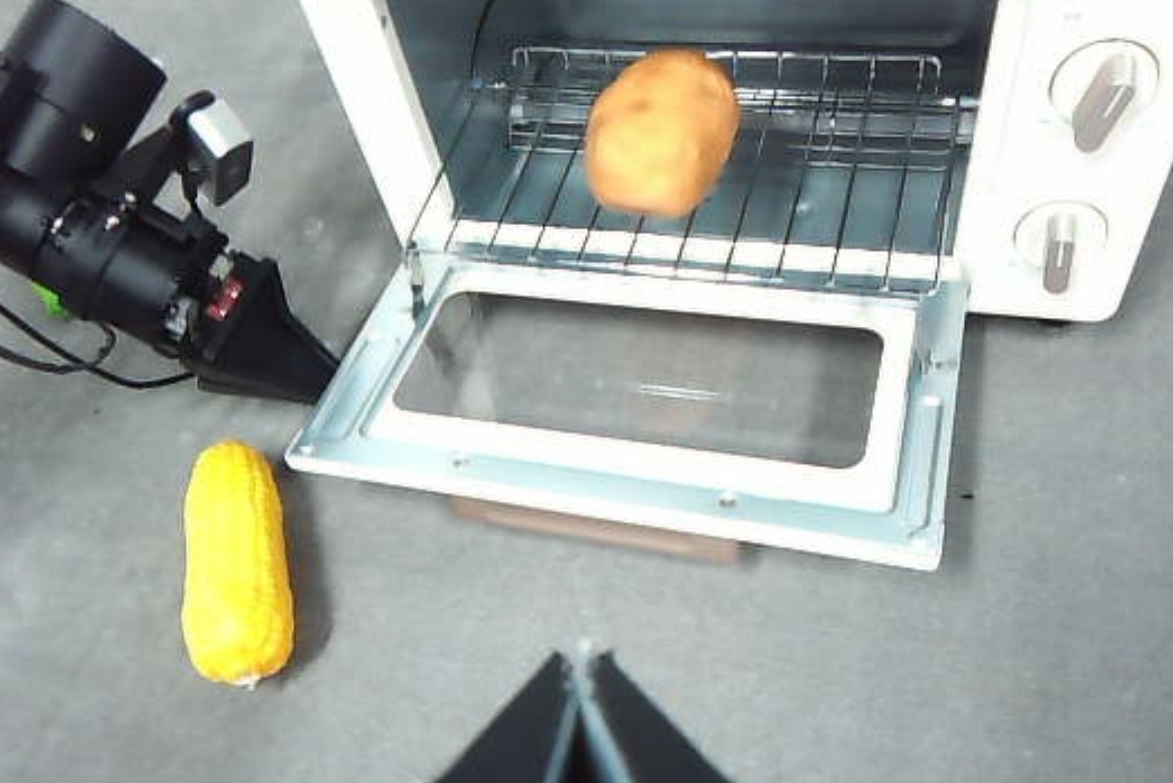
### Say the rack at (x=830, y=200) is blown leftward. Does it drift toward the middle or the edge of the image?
the middle

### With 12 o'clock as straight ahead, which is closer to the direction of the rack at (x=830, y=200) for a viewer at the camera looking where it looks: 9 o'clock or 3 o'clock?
3 o'clock

